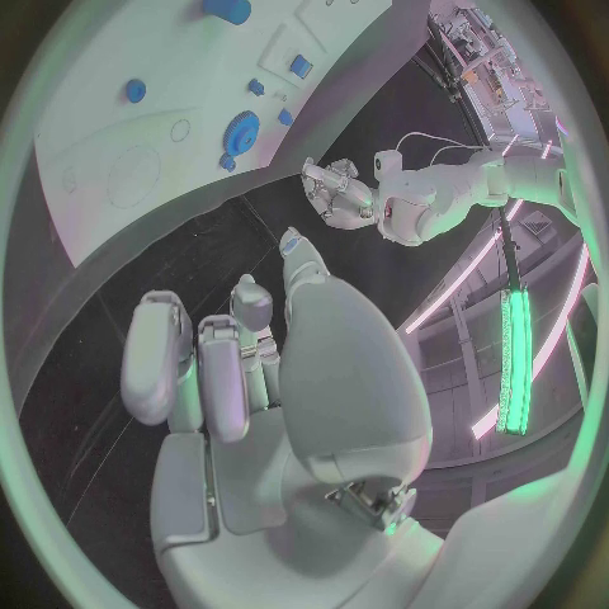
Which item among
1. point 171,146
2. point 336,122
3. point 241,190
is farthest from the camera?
point 336,122

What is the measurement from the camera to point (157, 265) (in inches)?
21.91

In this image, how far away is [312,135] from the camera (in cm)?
40.0

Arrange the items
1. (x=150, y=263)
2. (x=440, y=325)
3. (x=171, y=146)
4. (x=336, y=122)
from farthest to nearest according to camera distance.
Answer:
(x=440, y=325) > (x=150, y=263) > (x=336, y=122) > (x=171, y=146)

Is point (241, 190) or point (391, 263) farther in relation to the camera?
point (391, 263)

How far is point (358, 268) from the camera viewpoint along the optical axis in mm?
1073

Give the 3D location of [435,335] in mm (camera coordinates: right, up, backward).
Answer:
(2585, -476, -2594)

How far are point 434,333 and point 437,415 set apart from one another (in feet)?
4.044

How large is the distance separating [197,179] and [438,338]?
3650mm

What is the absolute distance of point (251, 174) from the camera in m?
0.334

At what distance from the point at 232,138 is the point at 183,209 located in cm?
12.4

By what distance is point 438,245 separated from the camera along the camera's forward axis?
3.071 feet

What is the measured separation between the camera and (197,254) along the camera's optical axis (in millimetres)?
664

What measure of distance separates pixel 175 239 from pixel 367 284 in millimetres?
1118

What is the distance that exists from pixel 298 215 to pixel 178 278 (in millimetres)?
717

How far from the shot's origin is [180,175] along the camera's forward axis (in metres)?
0.169

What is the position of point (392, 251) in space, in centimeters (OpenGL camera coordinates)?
(61.8, 27.5, -100.7)

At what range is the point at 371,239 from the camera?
3.275 ft

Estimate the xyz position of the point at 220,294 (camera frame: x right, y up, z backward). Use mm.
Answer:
(-355, 33, -727)

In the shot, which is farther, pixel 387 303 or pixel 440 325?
pixel 440 325

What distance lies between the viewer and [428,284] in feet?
3.425

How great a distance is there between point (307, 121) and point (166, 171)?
33.2 centimetres

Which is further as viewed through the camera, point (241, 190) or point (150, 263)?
point (150, 263)
